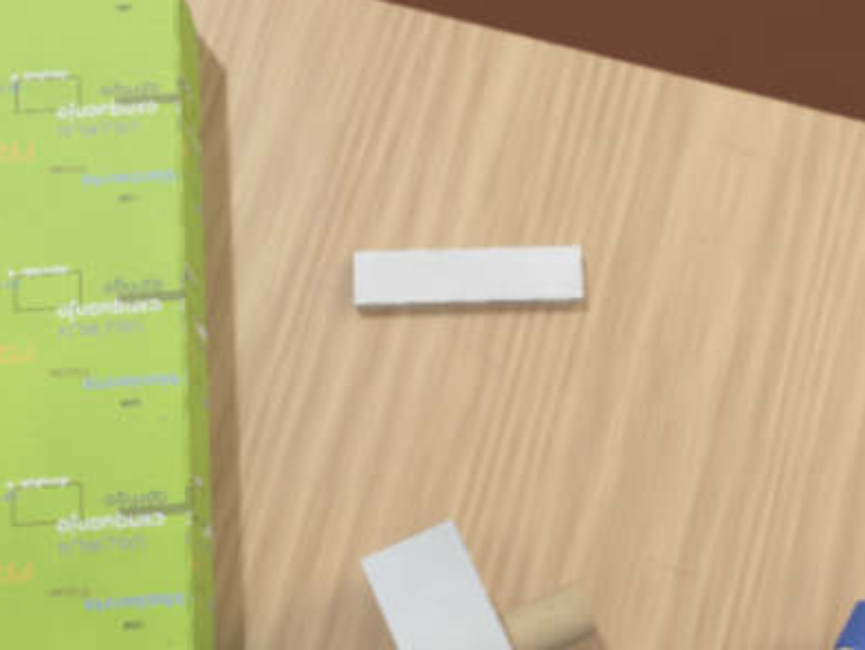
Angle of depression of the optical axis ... 73 degrees
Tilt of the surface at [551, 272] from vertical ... 90 degrees
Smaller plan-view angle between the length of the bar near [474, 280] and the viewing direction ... 90 degrees
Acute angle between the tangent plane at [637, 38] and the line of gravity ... 0 degrees
